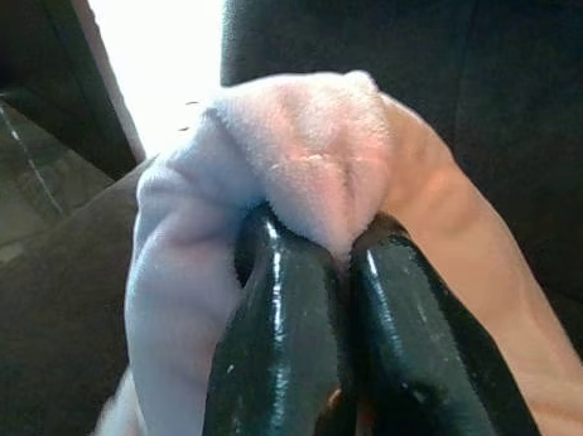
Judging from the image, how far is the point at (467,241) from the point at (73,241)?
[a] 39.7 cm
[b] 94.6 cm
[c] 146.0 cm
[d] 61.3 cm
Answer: a
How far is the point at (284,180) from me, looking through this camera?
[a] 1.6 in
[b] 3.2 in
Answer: b
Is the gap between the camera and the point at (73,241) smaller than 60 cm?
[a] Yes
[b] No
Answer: a
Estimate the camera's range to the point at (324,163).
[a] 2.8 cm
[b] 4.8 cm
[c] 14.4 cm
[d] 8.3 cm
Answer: d
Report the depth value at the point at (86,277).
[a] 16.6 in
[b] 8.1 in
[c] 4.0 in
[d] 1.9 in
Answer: a
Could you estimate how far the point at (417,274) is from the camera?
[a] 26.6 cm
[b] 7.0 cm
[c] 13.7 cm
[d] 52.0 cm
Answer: b
